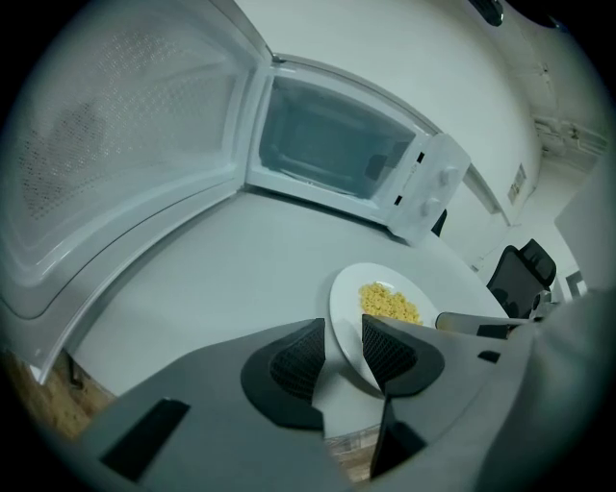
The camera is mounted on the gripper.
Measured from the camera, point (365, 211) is 12 inches away.
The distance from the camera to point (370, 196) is 14 inches.
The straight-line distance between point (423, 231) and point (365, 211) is 6 inches.
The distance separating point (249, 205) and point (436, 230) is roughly 64 inches.
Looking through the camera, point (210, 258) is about 5 inches away.
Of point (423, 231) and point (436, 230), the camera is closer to point (423, 231).
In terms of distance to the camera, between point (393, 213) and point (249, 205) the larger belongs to point (393, 213).
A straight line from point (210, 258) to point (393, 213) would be 14 inches long.
